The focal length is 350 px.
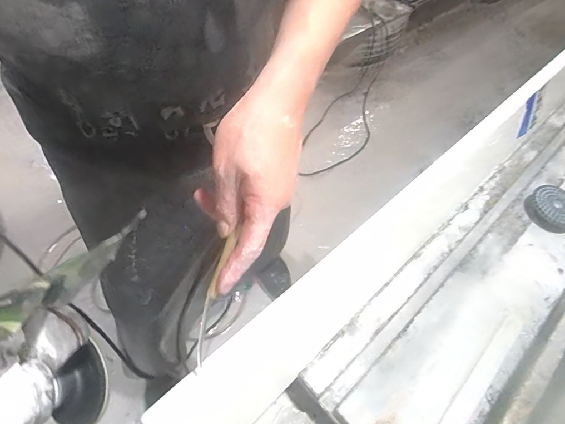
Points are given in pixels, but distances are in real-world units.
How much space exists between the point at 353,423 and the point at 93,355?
287 millimetres

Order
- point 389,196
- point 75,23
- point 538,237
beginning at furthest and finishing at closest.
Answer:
point 389,196, point 538,237, point 75,23

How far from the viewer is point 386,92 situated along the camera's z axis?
1.713 m

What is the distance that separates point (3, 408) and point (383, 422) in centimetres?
35.4

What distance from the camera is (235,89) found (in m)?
0.379

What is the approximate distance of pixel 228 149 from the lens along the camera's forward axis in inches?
10.25

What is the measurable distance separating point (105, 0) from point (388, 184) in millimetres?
1448

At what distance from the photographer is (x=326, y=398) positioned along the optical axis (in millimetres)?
418

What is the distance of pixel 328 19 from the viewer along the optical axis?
27.2 centimetres

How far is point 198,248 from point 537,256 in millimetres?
517

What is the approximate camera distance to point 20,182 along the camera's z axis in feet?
5.637

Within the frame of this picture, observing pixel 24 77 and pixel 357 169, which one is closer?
pixel 24 77

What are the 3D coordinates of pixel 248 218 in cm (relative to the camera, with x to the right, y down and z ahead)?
(-2.6, 0.5, 27.3)

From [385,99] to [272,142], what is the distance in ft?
5.360

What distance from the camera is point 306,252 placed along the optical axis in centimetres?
125.8

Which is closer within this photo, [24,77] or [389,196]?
[24,77]

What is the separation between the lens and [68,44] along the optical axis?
22.7cm

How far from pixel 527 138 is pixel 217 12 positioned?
659 millimetres

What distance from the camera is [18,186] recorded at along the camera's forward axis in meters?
1.711

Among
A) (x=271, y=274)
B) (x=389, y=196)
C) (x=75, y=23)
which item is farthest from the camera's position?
(x=389, y=196)

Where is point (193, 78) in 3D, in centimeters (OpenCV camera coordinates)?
(-7.8, -11.8, 31.3)

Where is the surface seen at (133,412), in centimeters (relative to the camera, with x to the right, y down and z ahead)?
(-38.6, 52.3, 93.4)

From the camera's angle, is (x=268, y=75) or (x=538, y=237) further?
(x=538, y=237)
